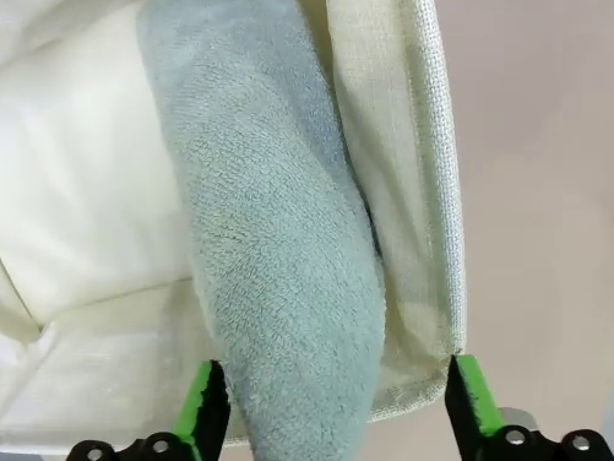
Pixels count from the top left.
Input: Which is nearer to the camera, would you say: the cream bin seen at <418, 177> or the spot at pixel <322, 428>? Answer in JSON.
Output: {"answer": "spot at pixel <322, 428>"}
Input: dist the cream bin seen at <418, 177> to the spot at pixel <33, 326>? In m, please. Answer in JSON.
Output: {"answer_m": 0.272}
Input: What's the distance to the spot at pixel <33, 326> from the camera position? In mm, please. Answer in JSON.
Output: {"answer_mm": 265}
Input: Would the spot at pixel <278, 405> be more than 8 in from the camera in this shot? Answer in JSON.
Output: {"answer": false}
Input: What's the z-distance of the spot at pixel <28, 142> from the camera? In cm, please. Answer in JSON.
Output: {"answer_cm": 22.2}
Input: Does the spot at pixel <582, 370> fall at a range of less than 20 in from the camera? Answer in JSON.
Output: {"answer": true}
